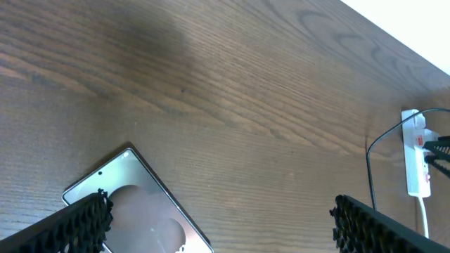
the phone near (x=153, y=228) horizontal side vs hand: left
remaining gripper advance to the phone near (x=153, y=228): 10 centimetres
